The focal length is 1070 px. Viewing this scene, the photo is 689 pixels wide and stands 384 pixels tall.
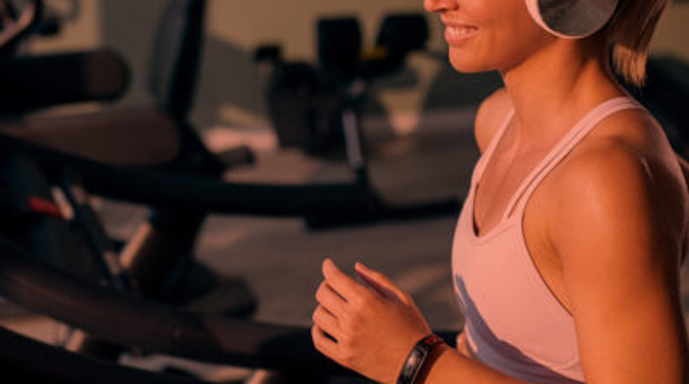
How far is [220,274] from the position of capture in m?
3.16

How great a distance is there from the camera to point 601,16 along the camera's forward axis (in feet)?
2.75

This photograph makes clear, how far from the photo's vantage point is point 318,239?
374 cm

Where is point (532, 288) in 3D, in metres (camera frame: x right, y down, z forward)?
(0.15, 0.08, 0.88)

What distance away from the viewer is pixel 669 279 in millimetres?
778

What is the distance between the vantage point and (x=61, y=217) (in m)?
1.67

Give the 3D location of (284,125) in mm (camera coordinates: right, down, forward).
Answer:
(-261, -286, 4594)

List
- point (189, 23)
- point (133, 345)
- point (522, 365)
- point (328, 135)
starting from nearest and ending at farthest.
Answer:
1. point (522, 365)
2. point (133, 345)
3. point (189, 23)
4. point (328, 135)

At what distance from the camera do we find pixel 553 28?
0.84 meters

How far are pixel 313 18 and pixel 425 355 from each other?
162 inches

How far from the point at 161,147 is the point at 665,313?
192 cm

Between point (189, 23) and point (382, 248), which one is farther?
point (382, 248)

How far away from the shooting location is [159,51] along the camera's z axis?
339cm

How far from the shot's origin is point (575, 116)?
90cm

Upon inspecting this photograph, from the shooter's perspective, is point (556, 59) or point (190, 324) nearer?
point (556, 59)

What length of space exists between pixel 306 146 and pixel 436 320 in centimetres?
167

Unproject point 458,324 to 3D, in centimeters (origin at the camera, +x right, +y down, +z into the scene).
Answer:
(33, 39, 315)

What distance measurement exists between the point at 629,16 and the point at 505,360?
1.03ft

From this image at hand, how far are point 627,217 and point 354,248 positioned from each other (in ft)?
9.48

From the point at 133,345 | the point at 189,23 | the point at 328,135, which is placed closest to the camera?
the point at 133,345

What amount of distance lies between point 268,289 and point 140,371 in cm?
218

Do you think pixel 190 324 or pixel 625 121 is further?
pixel 190 324

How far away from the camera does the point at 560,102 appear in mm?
912
